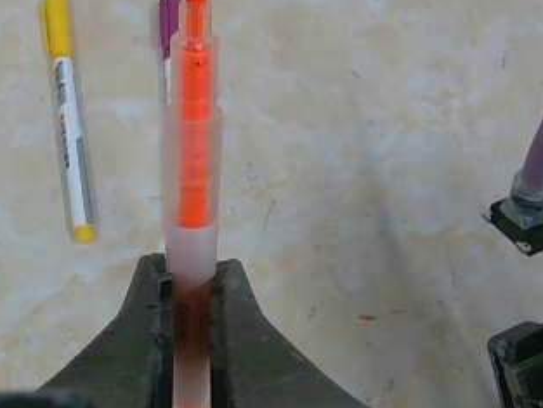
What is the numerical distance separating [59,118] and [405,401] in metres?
0.231

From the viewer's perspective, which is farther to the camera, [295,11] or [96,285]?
[295,11]

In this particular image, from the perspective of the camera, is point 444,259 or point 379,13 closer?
point 444,259

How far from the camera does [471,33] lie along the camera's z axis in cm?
43.5

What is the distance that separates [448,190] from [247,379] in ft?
1.093

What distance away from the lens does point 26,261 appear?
1.062ft

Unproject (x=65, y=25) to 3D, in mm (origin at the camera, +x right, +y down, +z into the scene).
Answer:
(-112, -97, 354)

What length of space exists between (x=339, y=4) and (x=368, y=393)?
0.742 feet

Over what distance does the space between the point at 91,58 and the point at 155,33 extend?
0.040m

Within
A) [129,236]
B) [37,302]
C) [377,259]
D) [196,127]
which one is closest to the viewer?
[196,127]

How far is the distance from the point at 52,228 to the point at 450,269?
0.704 feet

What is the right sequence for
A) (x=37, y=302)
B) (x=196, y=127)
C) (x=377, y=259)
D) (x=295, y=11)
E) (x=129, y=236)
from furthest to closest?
1. (x=295, y=11)
2. (x=377, y=259)
3. (x=129, y=236)
4. (x=37, y=302)
5. (x=196, y=127)

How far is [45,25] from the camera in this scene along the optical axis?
36.0 cm

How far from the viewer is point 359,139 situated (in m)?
0.393

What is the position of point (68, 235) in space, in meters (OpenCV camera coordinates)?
(-0.102, 0.016, 0.333)

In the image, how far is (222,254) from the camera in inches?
13.85

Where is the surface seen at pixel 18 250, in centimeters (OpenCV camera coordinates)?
(-12.5, 2.3, 32.4)

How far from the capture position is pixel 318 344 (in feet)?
1.157

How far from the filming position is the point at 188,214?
0.387ft

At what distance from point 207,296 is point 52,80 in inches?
10.50

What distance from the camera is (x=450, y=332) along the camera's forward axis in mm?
374

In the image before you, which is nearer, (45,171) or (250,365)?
(250,365)

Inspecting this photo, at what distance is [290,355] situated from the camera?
9.3cm
